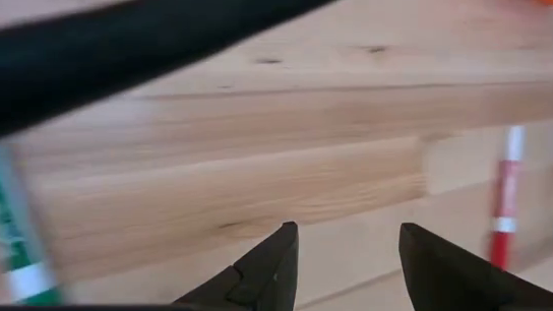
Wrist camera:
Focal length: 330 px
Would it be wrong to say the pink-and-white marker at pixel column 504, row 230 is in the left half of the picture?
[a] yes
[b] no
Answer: a
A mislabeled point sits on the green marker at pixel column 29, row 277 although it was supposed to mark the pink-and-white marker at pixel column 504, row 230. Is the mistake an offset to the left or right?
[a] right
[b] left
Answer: b
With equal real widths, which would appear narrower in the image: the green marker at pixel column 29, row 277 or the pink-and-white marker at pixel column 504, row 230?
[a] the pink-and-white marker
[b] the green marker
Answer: a
